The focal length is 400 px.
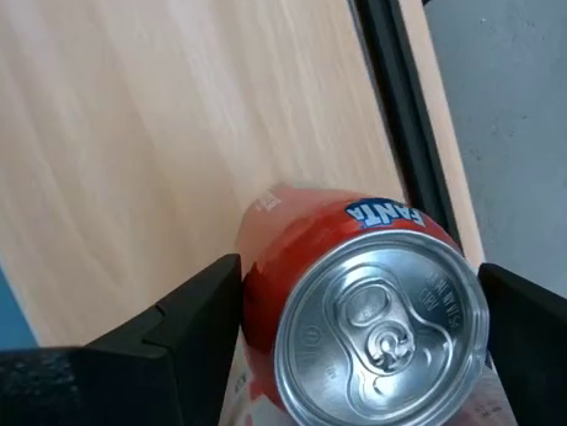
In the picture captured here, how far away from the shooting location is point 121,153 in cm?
20.0

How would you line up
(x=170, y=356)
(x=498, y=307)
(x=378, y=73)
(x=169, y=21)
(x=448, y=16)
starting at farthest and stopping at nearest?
(x=448, y=16) → (x=378, y=73) → (x=169, y=21) → (x=498, y=307) → (x=170, y=356)

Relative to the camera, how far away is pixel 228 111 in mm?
205

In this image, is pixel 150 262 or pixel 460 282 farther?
pixel 150 262

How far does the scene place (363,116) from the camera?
0.21 meters

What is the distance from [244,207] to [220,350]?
128mm

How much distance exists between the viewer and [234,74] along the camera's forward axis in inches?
8.01

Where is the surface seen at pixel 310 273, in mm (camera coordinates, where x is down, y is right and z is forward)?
(13, 6, 85)

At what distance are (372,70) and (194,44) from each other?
3.75 inches

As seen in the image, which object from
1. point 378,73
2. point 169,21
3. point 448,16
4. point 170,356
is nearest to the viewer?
point 170,356

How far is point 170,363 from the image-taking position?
65mm

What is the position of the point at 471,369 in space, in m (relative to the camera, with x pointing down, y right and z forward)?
(0.038, 0.045, 0.091)

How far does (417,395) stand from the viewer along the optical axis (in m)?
0.09

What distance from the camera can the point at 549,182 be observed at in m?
1.18

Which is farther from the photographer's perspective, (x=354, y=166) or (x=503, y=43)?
(x=503, y=43)

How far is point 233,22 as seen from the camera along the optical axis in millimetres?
202

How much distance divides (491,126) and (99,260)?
1.20m

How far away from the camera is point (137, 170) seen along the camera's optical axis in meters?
0.20

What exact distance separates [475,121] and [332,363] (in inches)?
47.46

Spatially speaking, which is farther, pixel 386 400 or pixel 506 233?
pixel 506 233

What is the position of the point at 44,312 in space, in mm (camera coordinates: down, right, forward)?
(47, -112, 201)

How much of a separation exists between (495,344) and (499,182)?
48.30 inches

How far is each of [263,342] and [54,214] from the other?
0.15m
